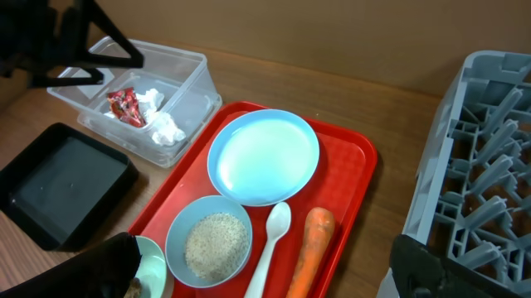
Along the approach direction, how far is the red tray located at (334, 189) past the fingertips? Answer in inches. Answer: 10.4
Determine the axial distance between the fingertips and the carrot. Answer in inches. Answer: 7.7
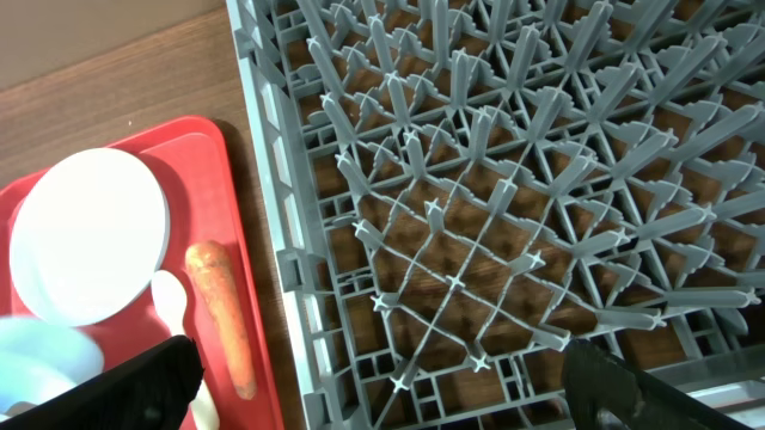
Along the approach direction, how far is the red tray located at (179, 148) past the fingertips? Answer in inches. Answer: 13.2
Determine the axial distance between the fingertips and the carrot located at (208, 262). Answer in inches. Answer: 8.8
